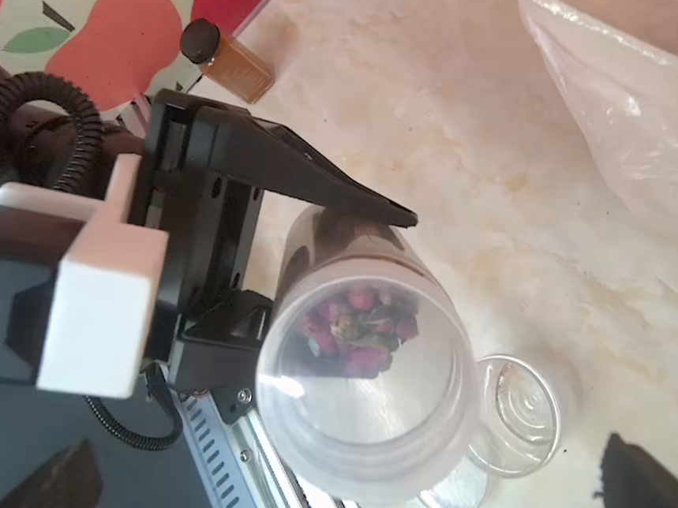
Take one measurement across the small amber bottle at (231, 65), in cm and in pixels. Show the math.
Actual span ~ 11.0 cm
Edge pixels: (184, 30), (265, 91)
Apparent span = sqrt((265 - 184)**2 + (91 - 30)**2) = 101 px
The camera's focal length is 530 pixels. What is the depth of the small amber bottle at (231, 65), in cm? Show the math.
Depth = focal length * actual span / apparent span = 530 * 11.0 / 101 = 57.7 cm
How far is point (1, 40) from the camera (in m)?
0.574
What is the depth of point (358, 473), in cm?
13.4
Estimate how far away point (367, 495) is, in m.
0.133
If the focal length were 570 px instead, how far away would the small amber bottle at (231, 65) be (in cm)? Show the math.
Depth = focal length * actual span / apparent span = 570 * 11.0 / 101 = 62.1 cm
